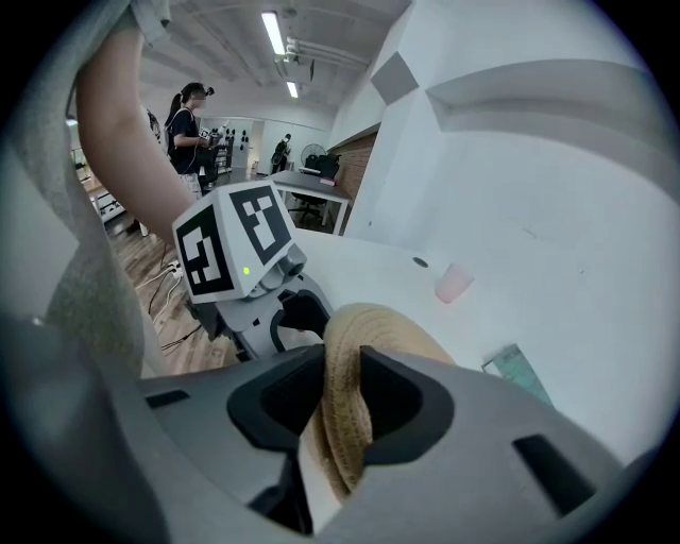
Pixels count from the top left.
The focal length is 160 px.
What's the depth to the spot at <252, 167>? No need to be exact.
About 5.3 m.
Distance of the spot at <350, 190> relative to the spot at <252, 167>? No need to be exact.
About 5.6 m.
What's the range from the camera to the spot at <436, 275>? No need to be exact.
About 0.5 m.
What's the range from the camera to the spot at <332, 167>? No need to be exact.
About 2.4 m.
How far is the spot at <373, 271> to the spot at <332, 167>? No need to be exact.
About 2.6 m.
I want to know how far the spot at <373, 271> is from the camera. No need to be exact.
About 0.4 m.
